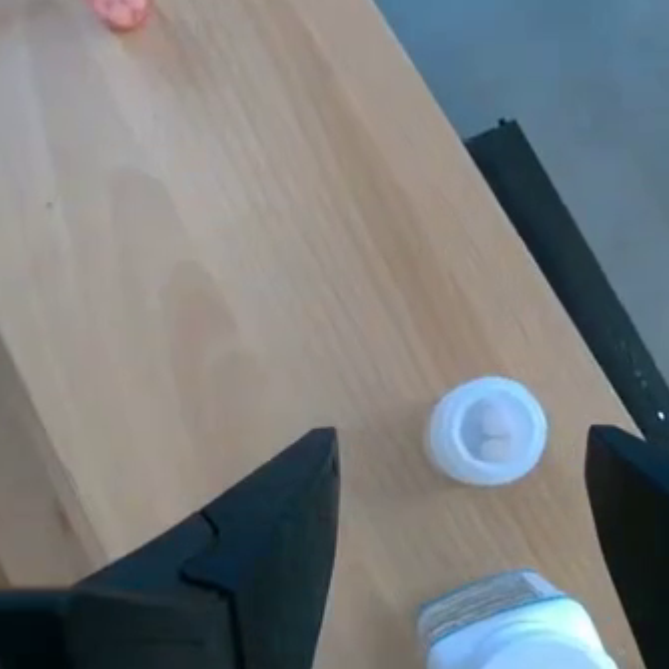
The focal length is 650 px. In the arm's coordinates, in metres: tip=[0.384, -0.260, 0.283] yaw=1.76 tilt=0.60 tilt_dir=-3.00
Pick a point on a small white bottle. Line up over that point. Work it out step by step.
Small white bottle: at (507, 633)
Spot straight below the gripper: (427, 479)
Error right in the image ≈ 0.016 m
Error up in the image ≈ -0.041 m
Image right, in the arm's axes = (cos(yaw), sin(yaw)) = (cos(1.76), sin(1.76)) = (-0.188, 0.982)
Image up, in the arm's axes = (-sin(yaw), cos(yaw)) = (-0.982, -0.188)
Move = error right × image right + error up × image up = 0.016 × (-0.188, 0.982) + (-0.041) × (-0.982, -0.188) = (0.037, 0.023) m
Goal = tip + move = (0.384, -0.260) + (0.037, 0.023) = (0.421, -0.237) m
Distance to move = √(0.037² + 0.023²) = 0.044 m
Lined up before moving (within 0.02 m)? 0.044 ≥ 0.02, so no
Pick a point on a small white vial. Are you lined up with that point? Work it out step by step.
Small white vial: at (485, 431)
Spot straight below the gripper: (427, 479)
Error right in the image ≈ 0.013 m
Error up in the image ≈ 0.012 m
Image right, in the arm's axes = (cos(yaw), sin(yaw)) = (cos(1.76), sin(1.76)) = (-0.188, 0.982)
Image up, in the arm's axes = (-sin(yaw), cos(yaw)) = (-0.982, -0.188)
Move = error right × image right + error up × image up = 0.013 × (-0.188, 0.982) + 0.012 × (-0.982, -0.188) = (-0.014, 0.011) m
Goal = tip + move = (0.384, -0.260) + (-0.014, 0.011) = (0.370, -0.249) m
Distance to move = √((-0.014)² + 0.011²) = 0.018 m
Lined up (within 0.02 m)? 0.018 < 0.02, so yes
